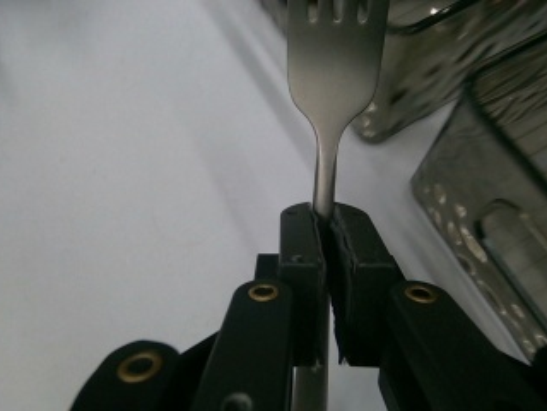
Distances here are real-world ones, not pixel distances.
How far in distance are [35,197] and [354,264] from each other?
19.7 cm

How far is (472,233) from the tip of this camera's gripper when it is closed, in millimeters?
68

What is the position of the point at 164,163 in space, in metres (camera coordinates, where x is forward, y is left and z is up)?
(0.199, 0.058, 0.022)

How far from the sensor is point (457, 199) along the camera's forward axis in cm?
13.6

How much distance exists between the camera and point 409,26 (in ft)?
0.380

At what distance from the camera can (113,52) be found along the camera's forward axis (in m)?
0.230

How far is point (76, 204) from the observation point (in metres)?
0.198

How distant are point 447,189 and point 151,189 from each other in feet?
0.463

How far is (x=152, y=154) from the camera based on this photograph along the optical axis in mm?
202

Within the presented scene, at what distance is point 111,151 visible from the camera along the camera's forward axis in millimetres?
206

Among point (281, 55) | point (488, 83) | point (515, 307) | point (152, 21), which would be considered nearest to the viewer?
point (488, 83)

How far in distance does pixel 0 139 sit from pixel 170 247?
12.9 cm

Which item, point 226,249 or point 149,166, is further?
point 149,166

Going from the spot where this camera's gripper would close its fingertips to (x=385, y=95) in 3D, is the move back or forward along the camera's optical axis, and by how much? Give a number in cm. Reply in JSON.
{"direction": "forward", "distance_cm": 4.0}

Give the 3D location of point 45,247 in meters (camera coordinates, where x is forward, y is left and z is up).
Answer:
(0.192, 0.117, -0.021)

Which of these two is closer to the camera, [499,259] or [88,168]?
[499,259]

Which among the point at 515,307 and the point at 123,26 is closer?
the point at 515,307

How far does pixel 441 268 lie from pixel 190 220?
4.73 inches

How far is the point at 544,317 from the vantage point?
0.122 metres

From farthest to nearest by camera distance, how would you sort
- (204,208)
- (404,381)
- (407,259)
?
(204,208), (407,259), (404,381)

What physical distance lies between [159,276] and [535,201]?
0.502ft

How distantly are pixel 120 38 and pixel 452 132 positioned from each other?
208mm

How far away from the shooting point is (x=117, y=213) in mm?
193

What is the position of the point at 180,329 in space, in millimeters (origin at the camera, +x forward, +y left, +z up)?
(169, 42, -56)

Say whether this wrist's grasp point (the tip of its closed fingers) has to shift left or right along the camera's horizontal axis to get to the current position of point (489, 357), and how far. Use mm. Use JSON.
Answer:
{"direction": "right", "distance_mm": 18}

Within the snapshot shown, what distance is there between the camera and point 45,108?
0.731 ft

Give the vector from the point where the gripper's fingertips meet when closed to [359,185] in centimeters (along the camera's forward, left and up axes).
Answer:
(6.8, -3.0, 1.6)
